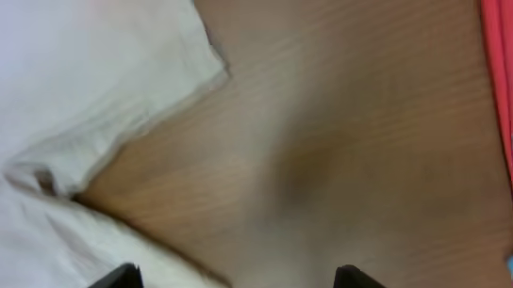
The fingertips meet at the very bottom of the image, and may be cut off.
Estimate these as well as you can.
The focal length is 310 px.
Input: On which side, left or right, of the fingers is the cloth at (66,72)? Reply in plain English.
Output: For the cloth at (66,72), it's left.
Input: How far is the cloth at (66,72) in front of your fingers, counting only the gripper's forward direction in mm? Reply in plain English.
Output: 288 mm ahead.
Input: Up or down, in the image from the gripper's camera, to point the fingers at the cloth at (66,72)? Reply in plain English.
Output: Up.
